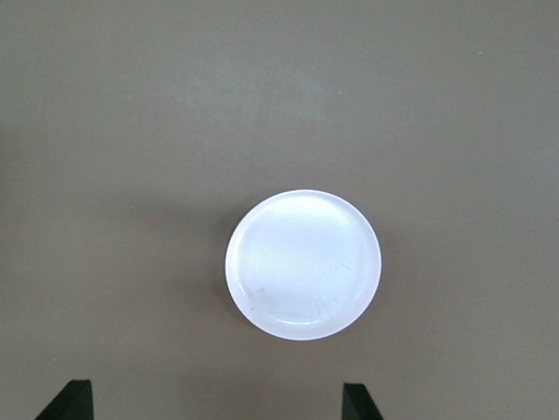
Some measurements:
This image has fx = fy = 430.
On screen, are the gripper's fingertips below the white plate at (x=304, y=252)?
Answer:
Yes.
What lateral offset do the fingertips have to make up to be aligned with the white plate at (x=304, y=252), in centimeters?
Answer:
Should be 8.0 centimeters to the right.
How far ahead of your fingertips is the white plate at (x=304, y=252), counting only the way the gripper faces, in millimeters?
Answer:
I'd say 353 millimeters.
